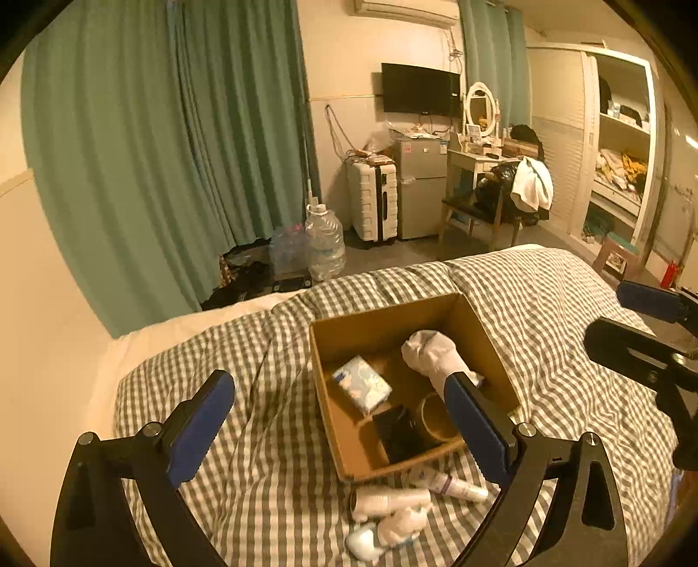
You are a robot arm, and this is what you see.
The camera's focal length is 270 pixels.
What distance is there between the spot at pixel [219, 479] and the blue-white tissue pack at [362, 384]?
Approximately 26 centimetres.

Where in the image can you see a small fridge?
[421, 188]

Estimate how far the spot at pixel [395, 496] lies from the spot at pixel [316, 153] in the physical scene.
Approximately 209 centimetres.

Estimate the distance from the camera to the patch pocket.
Not in the image.

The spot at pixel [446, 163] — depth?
Approximately 173 centimetres.

